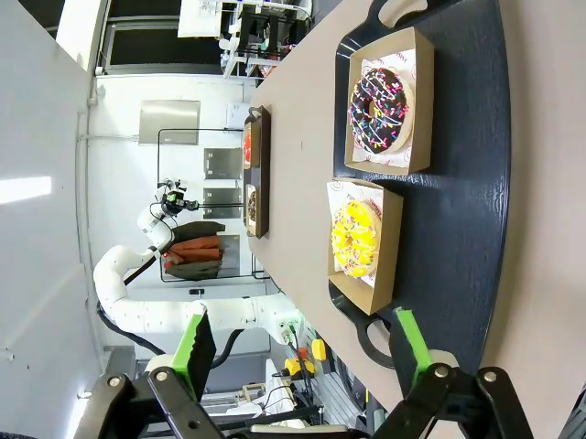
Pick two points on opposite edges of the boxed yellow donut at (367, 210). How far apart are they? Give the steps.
Physical size: about 15.2 cm
Edge pixels: (364, 181), (364, 312)
Apparent size = 312 - 181 = 131 px
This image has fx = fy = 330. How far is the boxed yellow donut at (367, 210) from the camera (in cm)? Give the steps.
Depth = focal length * physical size / apparent size = 330 * 15.2 / 131 = 38.3 cm
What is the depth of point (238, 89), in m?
4.16
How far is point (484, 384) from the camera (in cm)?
8.3
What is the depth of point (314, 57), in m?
0.59
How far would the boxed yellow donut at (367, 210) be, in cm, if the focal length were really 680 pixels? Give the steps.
Depth = focal length * physical size / apparent size = 680 * 15.2 / 131 = 78.9 cm
